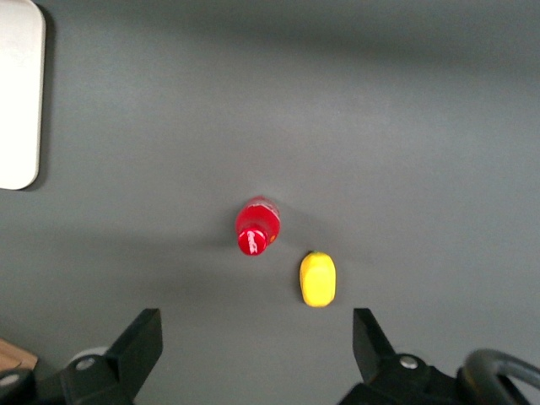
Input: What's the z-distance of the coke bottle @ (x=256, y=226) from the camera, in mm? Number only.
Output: 309
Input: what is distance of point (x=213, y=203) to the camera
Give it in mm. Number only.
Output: 479
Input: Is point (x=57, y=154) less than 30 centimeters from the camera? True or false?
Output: false
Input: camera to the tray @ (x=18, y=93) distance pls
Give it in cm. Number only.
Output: 45.8
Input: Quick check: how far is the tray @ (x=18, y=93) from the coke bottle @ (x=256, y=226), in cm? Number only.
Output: 41.8
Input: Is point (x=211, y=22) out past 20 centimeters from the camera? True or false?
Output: true
